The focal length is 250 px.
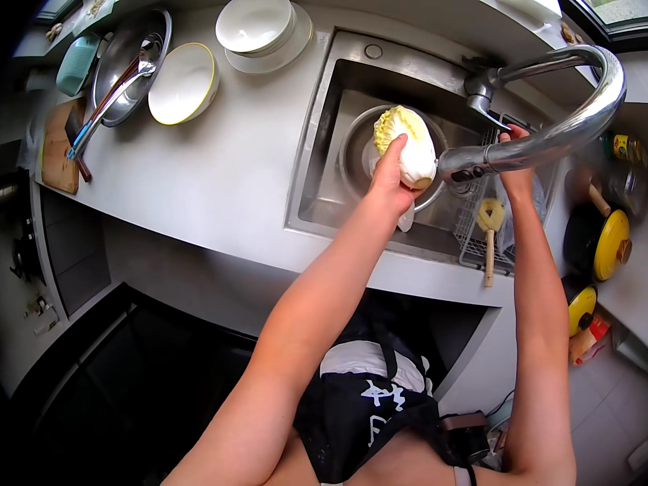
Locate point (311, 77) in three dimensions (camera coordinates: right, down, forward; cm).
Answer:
(-3.3, -32.5, 41.5)

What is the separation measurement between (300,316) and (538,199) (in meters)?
0.622

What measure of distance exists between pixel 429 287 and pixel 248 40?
61.7 centimetres

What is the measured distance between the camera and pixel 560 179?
42.2 centimetres

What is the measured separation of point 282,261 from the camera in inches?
21.70

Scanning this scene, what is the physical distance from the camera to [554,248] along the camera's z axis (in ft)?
1.593

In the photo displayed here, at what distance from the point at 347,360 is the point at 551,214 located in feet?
2.077

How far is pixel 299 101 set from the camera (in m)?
0.436

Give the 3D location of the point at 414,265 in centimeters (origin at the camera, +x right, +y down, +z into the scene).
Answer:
(19.9, 5.0, 52.6)

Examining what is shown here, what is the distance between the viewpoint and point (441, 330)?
1029 mm

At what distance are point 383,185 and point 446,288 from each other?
0.330 meters

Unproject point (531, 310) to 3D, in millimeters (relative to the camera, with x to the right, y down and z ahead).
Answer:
(279, 98, 245)

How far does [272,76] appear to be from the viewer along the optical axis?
0.416 meters

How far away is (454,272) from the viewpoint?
53.1 centimetres

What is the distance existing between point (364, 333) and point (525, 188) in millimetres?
451

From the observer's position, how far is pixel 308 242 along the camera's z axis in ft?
1.745

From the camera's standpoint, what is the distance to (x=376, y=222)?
1.106ft
